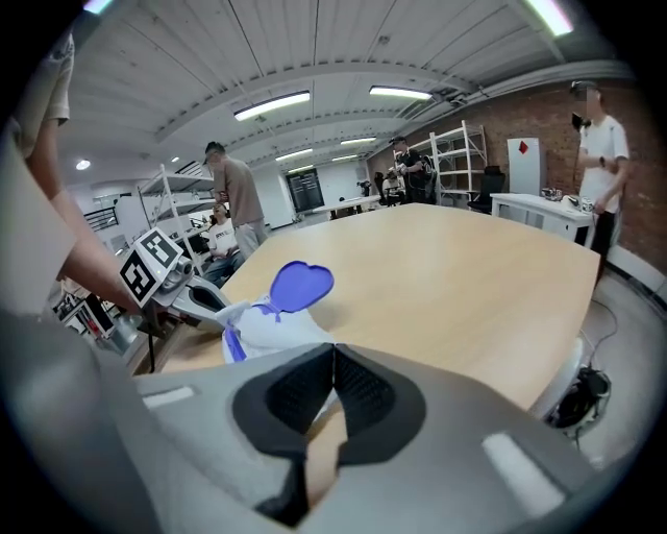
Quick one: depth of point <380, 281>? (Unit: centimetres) The camera sees point <380, 281> at a depth of 28.0 centimetres.
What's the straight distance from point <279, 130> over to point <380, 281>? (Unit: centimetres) Point <380, 281> lies at a distance from point <279, 130> of about 459.8 centimetres.
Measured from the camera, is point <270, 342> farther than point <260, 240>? No.
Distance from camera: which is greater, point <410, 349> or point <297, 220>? From the camera's viewpoint, the farther of point <410, 349> and point <297, 220> is point <297, 220>.
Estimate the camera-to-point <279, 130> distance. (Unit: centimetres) The distance between the lens and point <279, 130> is 305.3 centimetres.
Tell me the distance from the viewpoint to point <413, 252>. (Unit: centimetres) The distance between the lens and point <413, 252> is 34.9 centimetres.
